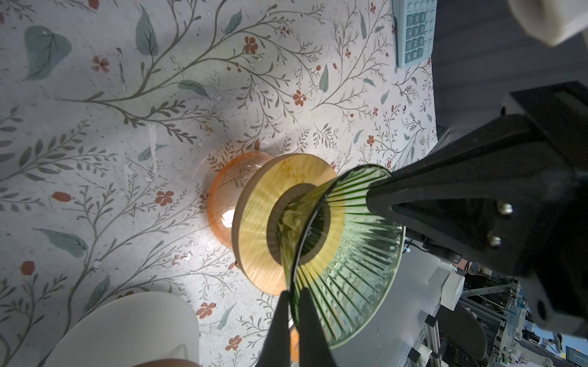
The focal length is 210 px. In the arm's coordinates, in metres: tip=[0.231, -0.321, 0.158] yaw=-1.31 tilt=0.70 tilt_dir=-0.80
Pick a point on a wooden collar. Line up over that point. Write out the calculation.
Wooden collar: at (254, 228)
Where the gripper would land: (247, 260)
Error right in the picture ≈ 0.005 m
Error up in the picture ≈ 0.018 m
Picture right, in the arm's axes = (cos(yaw), sin(yaw)) = (cos(-1.31), sin(-1.31)) = (0.258, -0.966)
Picture up, in the arm's axes = (-sin(yaw), cos(yaw)) = (0.966, 0.258)
Move = error right · picture right + error up · picture up = 0.005 · (0.258, -0.966) + 0.018 · (0.966, 0.258) = (0.019, 0.000) m
New position = tip + move = (0.231, -0.321) + (0.019, 0.000) = (0.250, -0.321) m
Length of the move = √(0.019² + 0.000²) = 0.019 m
Lined up to begin with (within 0.02 m)? 0.019 < 0.02, so yes
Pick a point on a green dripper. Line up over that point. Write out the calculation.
Green dripper: at (343, 254)
Where the gripper would land: (247, 260)
Error right in the picture ≈ 0.071 m
Error up in the picture ≈ -0.011 m (as if seen from straight overhead; perspective puts the point's pixel above the landing spot)
Picture right, in the arm's axes = (cos(yaw), sin(yaw)) = (cos(-1.31), sin(-1.31)) = (0.258, -0.966)
Picture up, in the arm's axes = (-sin(yaw), cos(yaw)) = (0.966, 0.258)
Move = error right · picture right + error up · picture up = 0.071 · (0.258, -0.966) + (-0.011) · (0.966, 0.258) = (0.008, -0.071) m
New position = tip + move = (0.231, -0.321) + (0.008, -0.071) = (0.239, -0.392) m
Length of the move = √(0.008² + (-0.071)²) = 0.071 m
Lined up to begin with (within 0.02 m)? 0.071 ≥ 0.02, so no
